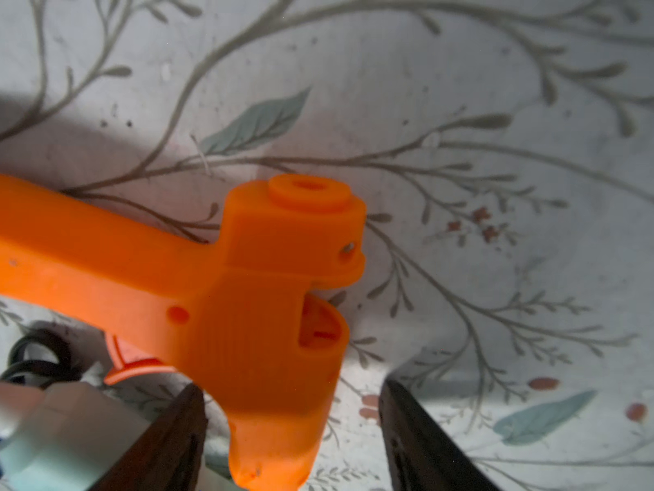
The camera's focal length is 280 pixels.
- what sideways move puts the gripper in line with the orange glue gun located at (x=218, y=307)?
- 17 mm left
